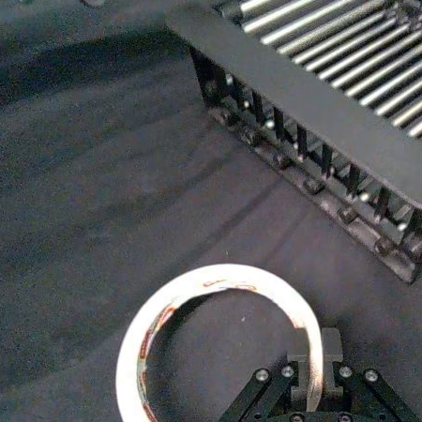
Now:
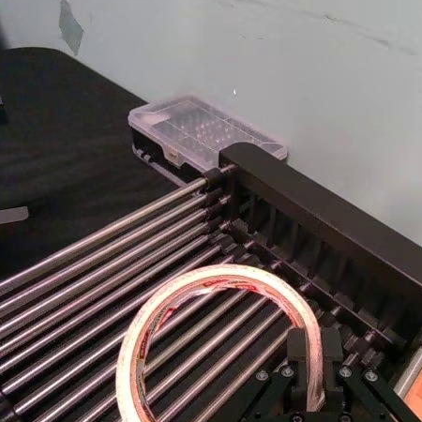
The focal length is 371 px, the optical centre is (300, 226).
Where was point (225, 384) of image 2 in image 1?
[419, 100]
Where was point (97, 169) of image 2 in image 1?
out of view
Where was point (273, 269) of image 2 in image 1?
out of view
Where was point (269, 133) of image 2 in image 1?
out of view
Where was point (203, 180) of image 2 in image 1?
out of view
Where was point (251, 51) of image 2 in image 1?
out of view
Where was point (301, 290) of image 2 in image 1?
out of view
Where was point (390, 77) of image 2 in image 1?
out of view
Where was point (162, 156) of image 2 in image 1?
out of view
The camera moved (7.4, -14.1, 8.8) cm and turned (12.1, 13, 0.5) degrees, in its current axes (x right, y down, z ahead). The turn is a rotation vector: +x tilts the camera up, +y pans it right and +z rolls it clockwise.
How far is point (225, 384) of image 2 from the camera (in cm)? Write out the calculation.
Match in image 1: (419, 100)
Lens distortion: small
With the camera's turn undone = (419, 100) rotated by (-12.1, -13, -0.5) degrees = (327, 186)
Disparity in y = 186 - 384 = -198 px
Pixels from centre = 186 - 226 = -40 px
Depth = (focal length · move down - pixels from centre · move ahead) / disparity = (371 · (-14.1) - (-40) · 8.8) / (-198) = (-5231.1 - (-352)) / (-198) = -4879.1 / (-198) = 24.6 cm
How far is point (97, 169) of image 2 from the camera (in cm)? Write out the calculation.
Match in image 1: out of view, so can't triangulate
Estimated depth ≈ 39.6 cm
